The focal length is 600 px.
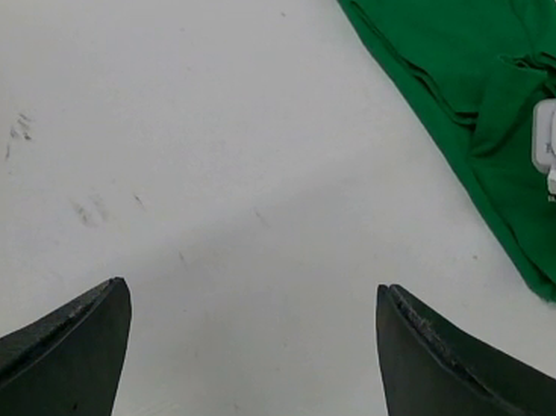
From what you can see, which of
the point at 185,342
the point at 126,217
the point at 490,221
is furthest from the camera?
the point at 490,221

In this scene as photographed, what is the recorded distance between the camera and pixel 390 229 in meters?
0.440

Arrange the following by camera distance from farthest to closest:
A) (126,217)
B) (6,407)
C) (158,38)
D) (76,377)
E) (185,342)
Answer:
(158,38) → (126,217) → (185,342) → (76,377) → (6,407)

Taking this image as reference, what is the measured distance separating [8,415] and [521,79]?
0.473 metres

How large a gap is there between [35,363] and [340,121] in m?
0.411

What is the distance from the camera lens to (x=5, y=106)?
0.441 metres

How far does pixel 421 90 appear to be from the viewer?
1.651ft

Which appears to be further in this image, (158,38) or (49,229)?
(158,38)

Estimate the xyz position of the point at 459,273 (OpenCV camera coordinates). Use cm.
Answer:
(13.2, 4.7, 43.0)

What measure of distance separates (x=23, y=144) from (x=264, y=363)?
0.234 metres

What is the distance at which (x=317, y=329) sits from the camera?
0.393 m

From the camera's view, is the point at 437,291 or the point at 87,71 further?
the point at 87,71

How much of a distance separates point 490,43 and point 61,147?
0.377 metres

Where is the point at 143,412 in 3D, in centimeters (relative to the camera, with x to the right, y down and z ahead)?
(-8.1, 12.3, 35.1)

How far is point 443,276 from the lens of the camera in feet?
1.400

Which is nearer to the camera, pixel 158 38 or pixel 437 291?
pixel 437 291

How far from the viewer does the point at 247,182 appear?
0.441 m

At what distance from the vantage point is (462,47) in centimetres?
52.7

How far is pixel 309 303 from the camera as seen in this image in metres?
0.401

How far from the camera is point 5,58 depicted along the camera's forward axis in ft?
1.515

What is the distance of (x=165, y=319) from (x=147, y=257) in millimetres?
46

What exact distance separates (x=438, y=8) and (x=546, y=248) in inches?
9.48

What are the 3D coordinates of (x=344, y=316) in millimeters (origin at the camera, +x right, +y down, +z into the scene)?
(45, 74, 400)
